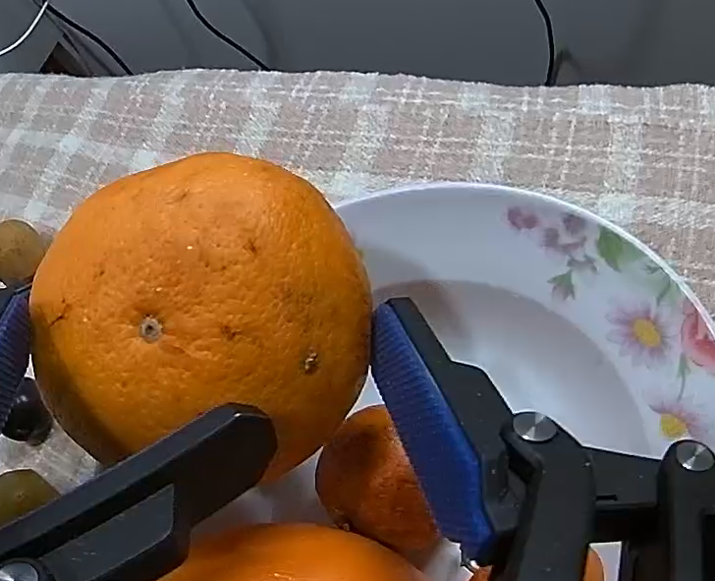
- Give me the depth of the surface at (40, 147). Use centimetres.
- The surface at (40, 147) sits about 27.2 centimetres away.
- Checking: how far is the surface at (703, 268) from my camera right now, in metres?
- Close to 0.171 metres.
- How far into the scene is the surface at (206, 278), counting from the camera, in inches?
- The depth is 4.0 inches.
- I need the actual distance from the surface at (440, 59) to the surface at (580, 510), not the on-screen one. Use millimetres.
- I get 411 millimetres.
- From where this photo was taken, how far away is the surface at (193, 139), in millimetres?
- The depth is 249 millimetres.
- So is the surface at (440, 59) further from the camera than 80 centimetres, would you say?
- No
